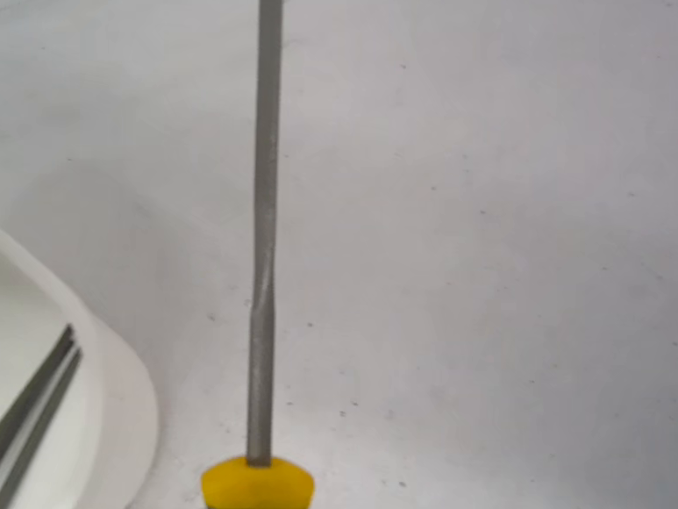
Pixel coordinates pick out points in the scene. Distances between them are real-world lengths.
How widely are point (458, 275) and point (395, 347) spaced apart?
35 millimetres

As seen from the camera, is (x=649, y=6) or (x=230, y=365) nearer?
(x=230, y=365)

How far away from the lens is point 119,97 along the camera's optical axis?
0.30 meters

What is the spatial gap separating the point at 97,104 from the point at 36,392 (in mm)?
139

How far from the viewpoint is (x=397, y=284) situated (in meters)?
0.24

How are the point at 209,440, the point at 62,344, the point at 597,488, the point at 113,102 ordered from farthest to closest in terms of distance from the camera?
the point at 113,102 > the point at 62,344 > the point at 209,440 > the point at 597,488

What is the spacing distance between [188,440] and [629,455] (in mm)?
159

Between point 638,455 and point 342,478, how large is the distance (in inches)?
3.85

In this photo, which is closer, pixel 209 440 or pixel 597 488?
pixel 597 488

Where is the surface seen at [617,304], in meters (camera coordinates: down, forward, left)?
(0.018, 0.220, -0.095)

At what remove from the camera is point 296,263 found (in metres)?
0.25

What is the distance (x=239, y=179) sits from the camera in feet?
0.88

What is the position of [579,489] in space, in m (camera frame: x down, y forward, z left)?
(0.074, 0.201, -0.078)

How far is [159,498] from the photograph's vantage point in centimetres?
22.3

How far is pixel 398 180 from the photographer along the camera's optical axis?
0.831ft

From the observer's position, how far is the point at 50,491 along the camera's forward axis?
0.754 feet

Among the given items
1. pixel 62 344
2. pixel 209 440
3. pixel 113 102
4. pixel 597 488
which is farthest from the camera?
pixel 113 102

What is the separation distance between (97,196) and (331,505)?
17.5cm

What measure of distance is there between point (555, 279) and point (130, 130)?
20.2 centimetres

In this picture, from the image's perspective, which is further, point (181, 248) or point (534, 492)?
point (181, 248)

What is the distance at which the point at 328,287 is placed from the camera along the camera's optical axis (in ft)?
0.80

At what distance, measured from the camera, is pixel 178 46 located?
0.30 metres

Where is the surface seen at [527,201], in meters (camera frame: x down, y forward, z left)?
(-0.017, 0.240, -0.069)
